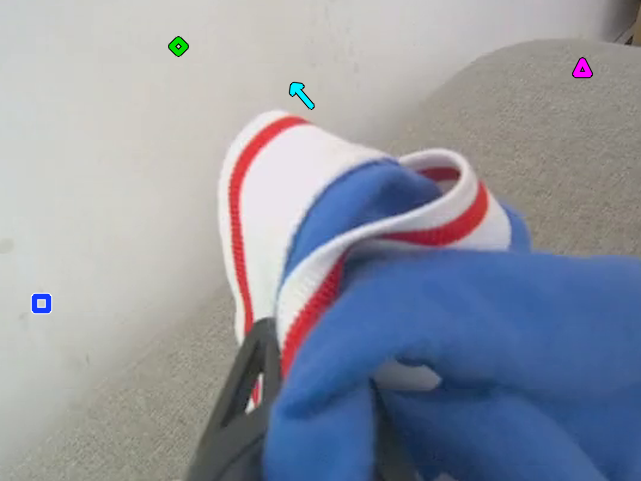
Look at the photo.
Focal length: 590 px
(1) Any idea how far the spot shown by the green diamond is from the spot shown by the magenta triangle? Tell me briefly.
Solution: Around 281 millimetres.
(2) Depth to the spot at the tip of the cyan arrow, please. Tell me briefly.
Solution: Maybe 464 millimetres.
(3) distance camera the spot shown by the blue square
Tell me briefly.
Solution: That's 380 millimetres.
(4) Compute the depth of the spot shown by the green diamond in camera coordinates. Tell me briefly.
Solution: It's roughly 374 millimetres from the lens.
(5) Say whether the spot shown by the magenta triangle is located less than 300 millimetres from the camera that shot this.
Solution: no
